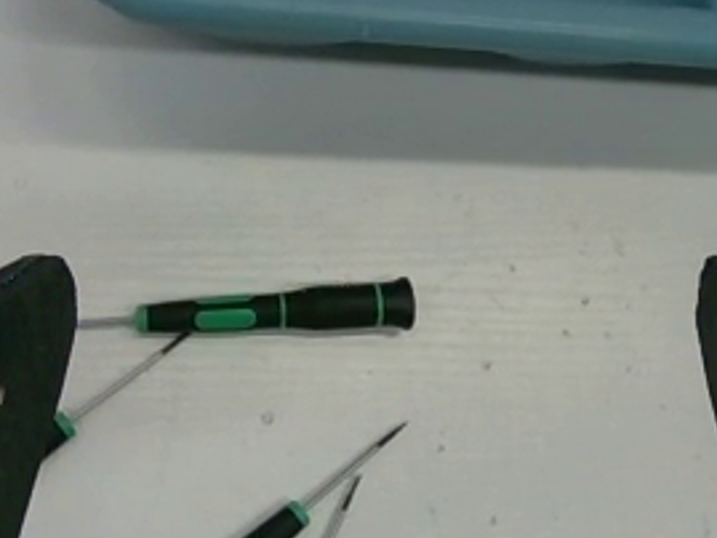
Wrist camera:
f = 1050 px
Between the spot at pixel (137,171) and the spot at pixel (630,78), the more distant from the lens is the spot at pixel (630,78).
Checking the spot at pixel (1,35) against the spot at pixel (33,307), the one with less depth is the spot at pixel (33,307).
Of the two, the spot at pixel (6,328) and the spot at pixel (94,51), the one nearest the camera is the spot at pixel (6,328).
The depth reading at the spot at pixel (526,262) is 16.3 inches.
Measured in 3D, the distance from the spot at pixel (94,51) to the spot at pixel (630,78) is 8.8 inches.
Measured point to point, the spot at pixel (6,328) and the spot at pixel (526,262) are 11.9 inches apart.
